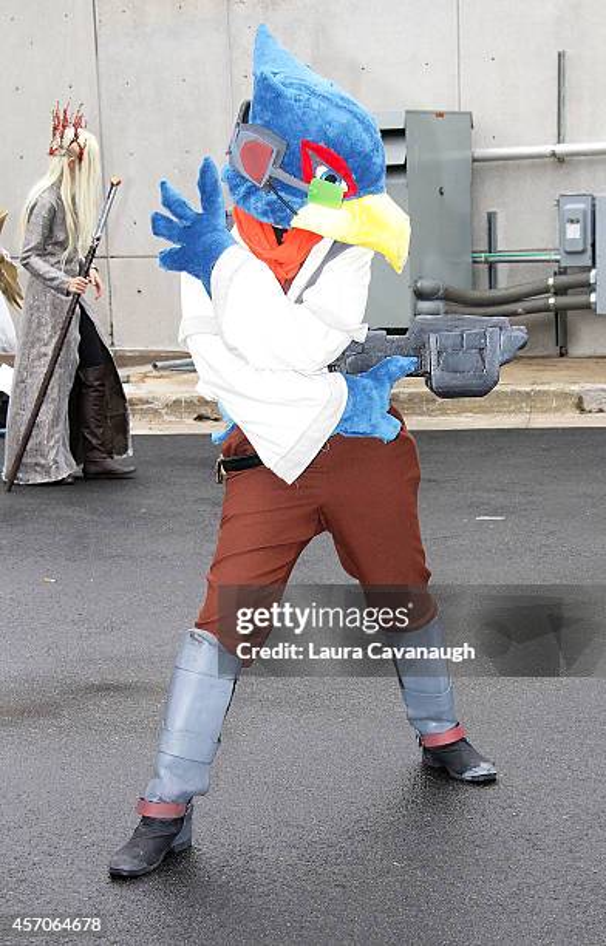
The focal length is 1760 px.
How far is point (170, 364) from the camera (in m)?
13.16
